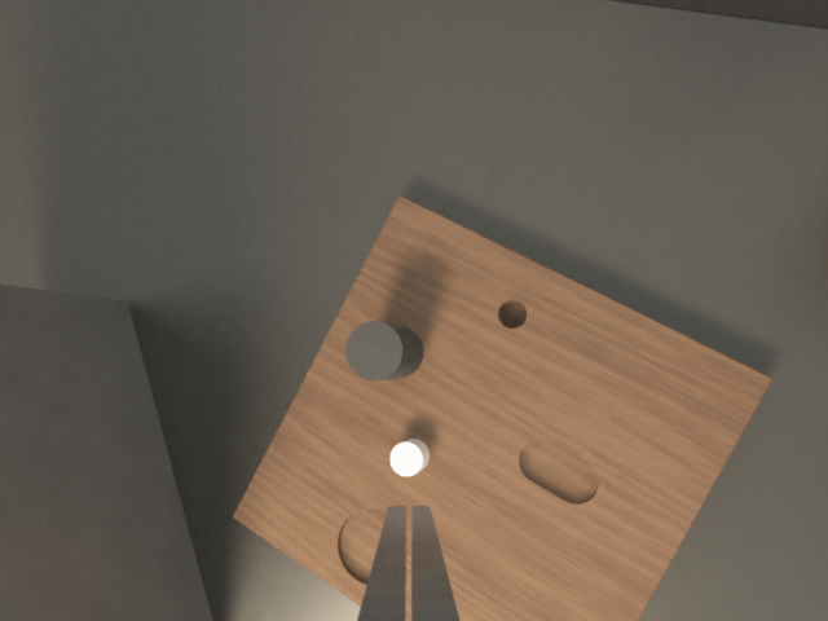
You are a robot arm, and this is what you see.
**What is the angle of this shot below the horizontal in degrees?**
75°

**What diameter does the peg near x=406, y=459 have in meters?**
0.012 meters

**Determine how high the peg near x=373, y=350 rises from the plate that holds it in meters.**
0.029 meters

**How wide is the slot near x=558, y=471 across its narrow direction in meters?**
0.015 meters

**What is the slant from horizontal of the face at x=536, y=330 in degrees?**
0°

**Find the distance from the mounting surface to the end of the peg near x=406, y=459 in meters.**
0.011 meters

